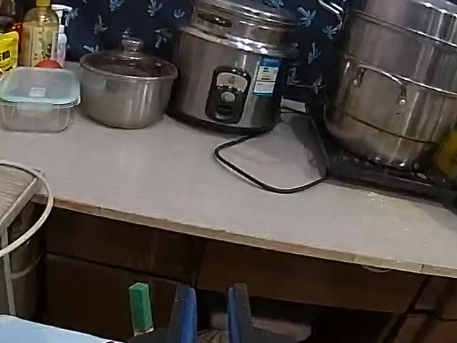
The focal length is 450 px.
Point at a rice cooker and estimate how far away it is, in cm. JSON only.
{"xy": [237, 43], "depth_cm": 79.6}
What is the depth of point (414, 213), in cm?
75.6
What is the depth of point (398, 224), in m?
0.71
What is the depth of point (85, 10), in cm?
108.1
